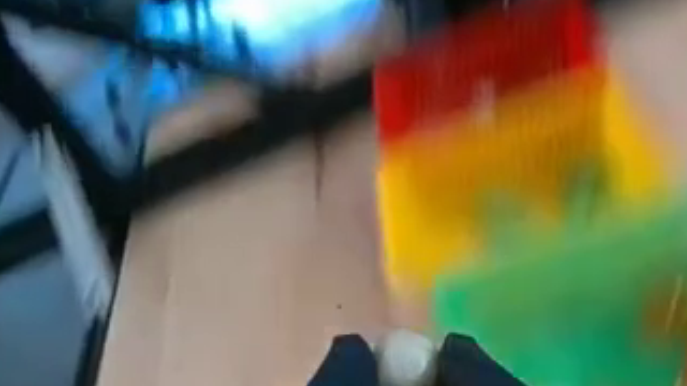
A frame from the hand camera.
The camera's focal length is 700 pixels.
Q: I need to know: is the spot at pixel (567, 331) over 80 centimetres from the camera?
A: No.
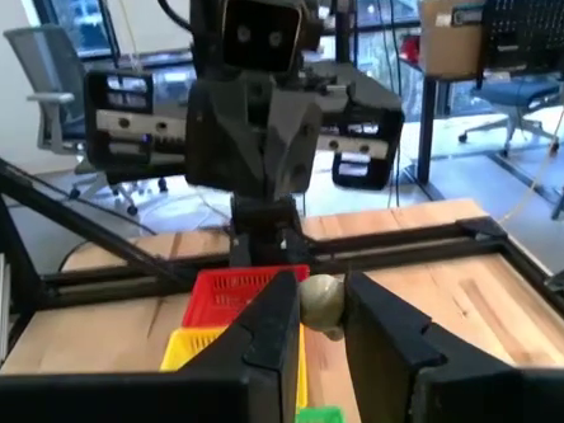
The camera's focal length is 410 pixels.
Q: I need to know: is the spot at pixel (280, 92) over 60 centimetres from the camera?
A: No.
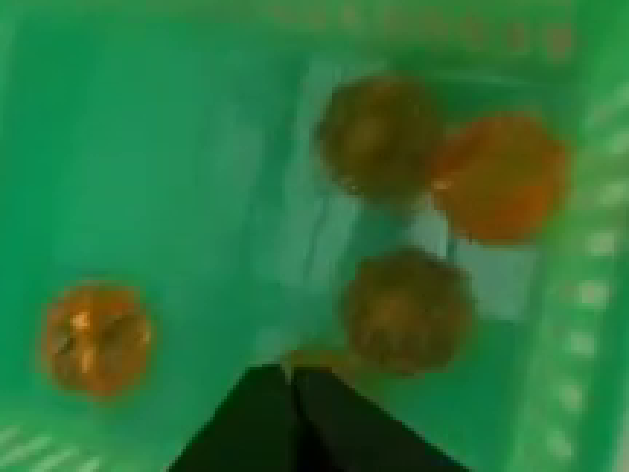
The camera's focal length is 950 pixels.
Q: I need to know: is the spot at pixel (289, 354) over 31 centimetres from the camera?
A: No.
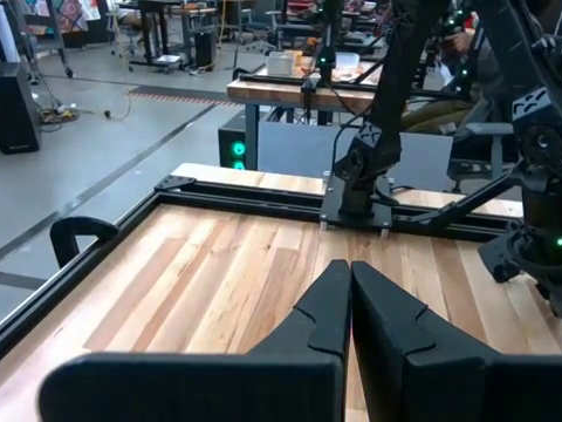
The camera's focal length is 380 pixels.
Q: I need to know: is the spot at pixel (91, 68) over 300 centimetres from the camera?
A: Yes.
